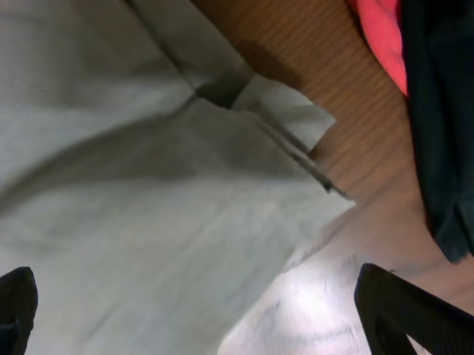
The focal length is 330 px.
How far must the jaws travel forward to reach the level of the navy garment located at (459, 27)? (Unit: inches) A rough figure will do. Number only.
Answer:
4
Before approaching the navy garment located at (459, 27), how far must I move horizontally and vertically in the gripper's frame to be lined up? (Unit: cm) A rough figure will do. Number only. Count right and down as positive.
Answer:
(+12, -7)
